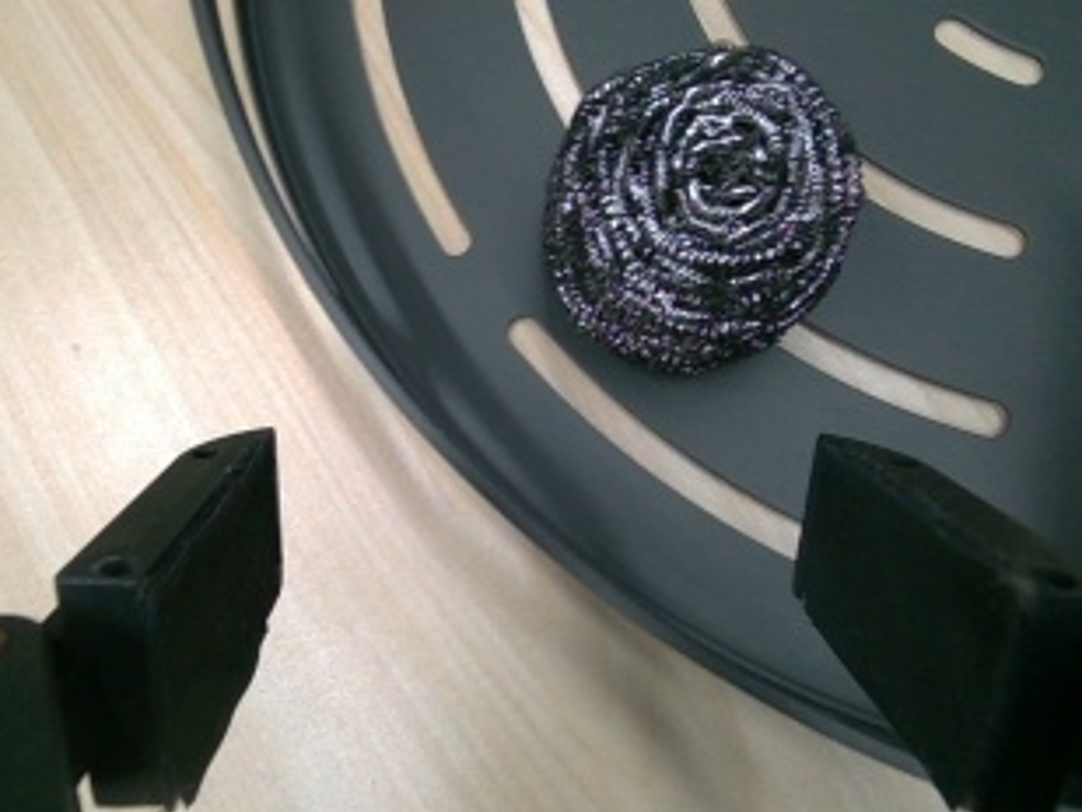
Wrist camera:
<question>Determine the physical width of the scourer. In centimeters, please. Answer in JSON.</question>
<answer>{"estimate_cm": 6.0}</answer>
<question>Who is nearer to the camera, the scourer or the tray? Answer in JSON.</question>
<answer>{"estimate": "scourer"}</answer>
